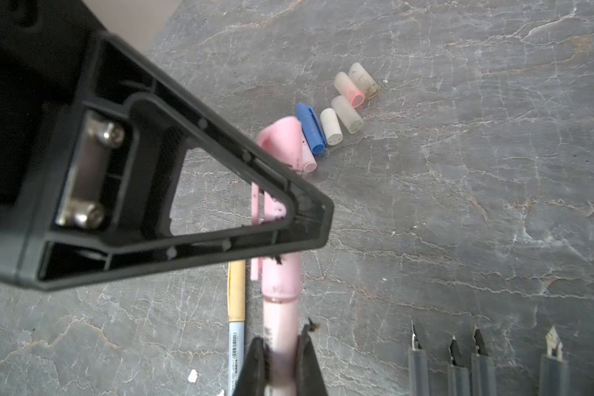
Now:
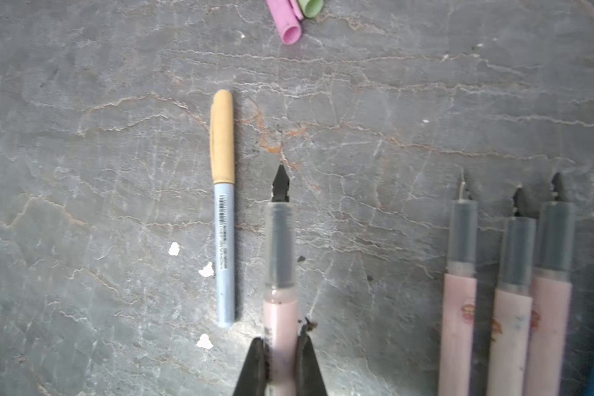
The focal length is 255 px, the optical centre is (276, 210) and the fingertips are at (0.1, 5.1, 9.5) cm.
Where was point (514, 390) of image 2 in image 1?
out of view
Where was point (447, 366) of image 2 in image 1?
out of view
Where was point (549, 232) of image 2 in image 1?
[478, 380]
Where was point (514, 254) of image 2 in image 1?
out of view
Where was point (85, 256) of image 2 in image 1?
[114, 379]
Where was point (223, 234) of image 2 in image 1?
[235, 367]
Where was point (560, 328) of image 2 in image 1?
out of view
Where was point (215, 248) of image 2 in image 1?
[228, 378]
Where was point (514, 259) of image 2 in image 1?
out of view
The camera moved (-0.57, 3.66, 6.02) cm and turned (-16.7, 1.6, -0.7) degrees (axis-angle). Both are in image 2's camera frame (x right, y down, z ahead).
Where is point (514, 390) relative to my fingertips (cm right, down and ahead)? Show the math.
Same point in image 1: out of view, so can't triangulate
Depth by eye ≈ 10.3 cm
Right of the camera ≈ 9.6 cm
Down from the camera ≈ 6.8 cm
Offset = (right, down, depth) − fingertips = (9.6, 6.8, 10.3) − (0.1, 5.1, 9.5) = (9.5, 1.7, 0.8) cm
If I closed now, would that point be between the fingertips? no
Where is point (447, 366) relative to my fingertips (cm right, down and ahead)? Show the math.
Same point in image 1: out of view, so can't triangulate
Depth by eye ≈ 11.5 cm
Right of the camera ≈ 7.7 cm
Down from the camera ≈ 6.6 cm
Offset = (right, down, depth) − fingertips = (7.7, 6.6, 11.5) − (0.1, 5.1, 9.5) = (7.6, 1.5, 2.0) cm
If I closed now, would that point be between the fingertips? no
